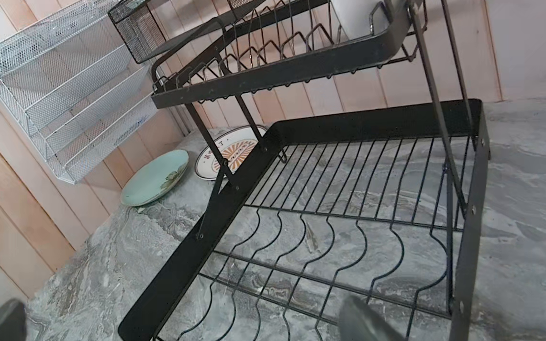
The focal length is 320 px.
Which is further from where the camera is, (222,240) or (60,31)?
(60,31)

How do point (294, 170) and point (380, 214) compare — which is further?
point (294, 170)

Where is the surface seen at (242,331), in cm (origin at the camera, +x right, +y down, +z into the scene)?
(-3.9, 17.0, 39.2)

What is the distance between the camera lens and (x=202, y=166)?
711 millimetres

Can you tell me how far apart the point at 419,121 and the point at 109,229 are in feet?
2.00

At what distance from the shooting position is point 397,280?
38.6 centimetres

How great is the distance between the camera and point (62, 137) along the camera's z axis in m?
0.59

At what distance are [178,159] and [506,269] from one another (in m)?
0.61

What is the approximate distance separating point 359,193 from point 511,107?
8.83 inches

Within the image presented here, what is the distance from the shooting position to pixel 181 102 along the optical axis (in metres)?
0.34

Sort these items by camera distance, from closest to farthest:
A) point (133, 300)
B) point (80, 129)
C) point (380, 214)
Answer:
point (380, 214)
point (133, 300)
point (80, 129)

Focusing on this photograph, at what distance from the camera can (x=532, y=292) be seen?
348 millimetres

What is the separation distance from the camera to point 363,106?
2.198 feet

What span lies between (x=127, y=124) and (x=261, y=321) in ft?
1.72

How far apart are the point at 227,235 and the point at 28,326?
40.6cm

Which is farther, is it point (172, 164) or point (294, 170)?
point (172, 164)

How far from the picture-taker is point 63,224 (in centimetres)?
70.0

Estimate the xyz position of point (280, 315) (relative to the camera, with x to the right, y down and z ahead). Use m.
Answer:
(0.002, 0.150, 0.393)

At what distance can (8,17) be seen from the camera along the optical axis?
56.7 centimetres

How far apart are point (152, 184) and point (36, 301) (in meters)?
0.33

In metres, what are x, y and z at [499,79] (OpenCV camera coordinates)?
(0.306, -0.126, 0.555)

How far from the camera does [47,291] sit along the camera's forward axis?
1.904 feet

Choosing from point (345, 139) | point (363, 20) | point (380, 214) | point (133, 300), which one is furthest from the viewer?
point (345, 139)
